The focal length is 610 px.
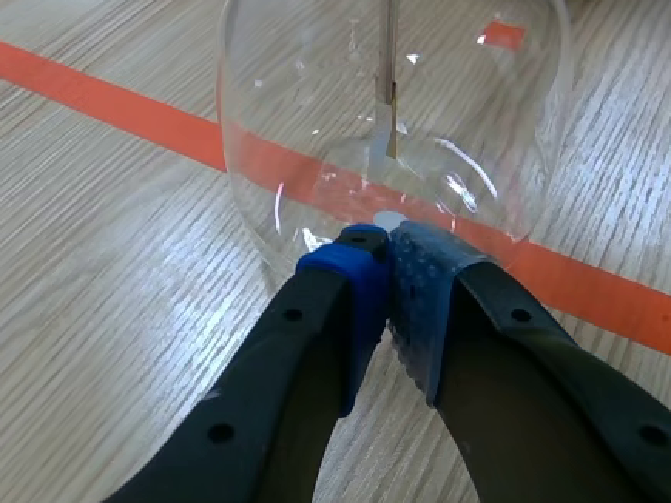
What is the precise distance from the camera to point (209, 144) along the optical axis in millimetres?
230

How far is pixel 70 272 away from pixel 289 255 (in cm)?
7.3

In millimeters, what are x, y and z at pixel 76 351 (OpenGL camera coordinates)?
(-77, -29, -180)

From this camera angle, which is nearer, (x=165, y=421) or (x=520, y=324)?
(x=520, y=324)

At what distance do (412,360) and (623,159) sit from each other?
0.406 feet

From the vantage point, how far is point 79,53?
275 millimetres

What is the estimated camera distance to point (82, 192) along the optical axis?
22.0 cm

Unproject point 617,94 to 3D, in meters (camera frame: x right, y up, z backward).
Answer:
(0.110, 0.061, -0.231)

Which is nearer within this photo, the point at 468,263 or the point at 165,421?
the point at 468,263

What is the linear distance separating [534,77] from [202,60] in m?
0.14

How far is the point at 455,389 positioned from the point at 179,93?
0.601 ft

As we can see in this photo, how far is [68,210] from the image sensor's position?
21.5 cm

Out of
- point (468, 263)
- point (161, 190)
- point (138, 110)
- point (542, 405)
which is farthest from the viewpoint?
point (138, 110)

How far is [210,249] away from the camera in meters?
0.20

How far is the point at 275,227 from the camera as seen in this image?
0.20 meters

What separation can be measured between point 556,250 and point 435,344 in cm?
8.2

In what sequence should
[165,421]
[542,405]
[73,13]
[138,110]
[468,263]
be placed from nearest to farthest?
[542,405] < [468,263] < [165,421] < [138,110] < [73,13]

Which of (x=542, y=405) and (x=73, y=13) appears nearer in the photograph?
(x=542, y=405)

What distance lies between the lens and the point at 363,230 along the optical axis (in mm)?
141

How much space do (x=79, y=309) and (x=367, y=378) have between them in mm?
92

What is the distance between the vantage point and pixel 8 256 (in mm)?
204

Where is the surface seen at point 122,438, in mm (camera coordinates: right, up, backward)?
(-57, -50, -163)

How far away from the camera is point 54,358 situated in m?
0.18
